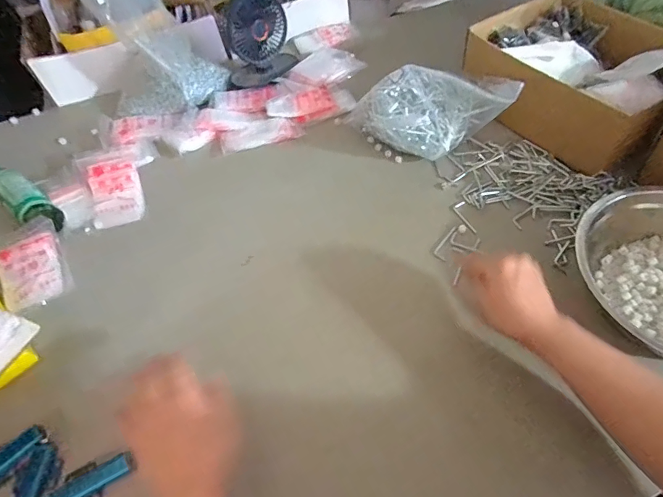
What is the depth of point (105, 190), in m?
0.648
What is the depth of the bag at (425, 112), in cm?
69.3
